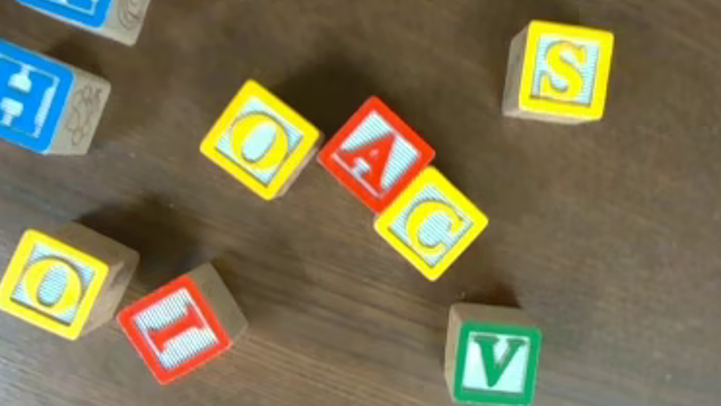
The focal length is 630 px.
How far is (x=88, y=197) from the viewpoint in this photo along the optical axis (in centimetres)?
25.5

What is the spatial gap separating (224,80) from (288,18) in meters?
0.034

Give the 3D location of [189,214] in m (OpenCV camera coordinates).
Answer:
(-0.066, 0.005, 0.254)

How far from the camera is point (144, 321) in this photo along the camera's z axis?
0.741ft

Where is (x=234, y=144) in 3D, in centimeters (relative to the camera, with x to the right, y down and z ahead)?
(-4.2, -2.0, 22.1)

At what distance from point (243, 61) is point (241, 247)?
0.072 metres

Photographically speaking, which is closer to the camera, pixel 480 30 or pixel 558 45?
pixel 558 45

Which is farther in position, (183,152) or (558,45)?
(183,152)

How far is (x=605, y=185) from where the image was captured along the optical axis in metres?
0.247

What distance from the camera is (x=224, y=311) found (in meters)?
0.237

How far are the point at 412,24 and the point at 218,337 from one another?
0.137 meters

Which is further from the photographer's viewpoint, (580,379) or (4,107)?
(580,379)

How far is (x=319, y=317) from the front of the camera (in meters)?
0.254

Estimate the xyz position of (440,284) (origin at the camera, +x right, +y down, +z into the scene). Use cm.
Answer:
(3.2, 3.3, 25.2)

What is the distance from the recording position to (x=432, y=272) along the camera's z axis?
0.729 feet

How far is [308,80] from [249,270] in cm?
7.8

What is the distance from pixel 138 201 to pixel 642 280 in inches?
8.03

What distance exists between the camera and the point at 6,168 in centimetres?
25.5

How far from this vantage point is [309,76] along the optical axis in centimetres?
24.9

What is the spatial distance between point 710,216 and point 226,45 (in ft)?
0.673

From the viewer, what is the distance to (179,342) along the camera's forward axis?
0.226 m
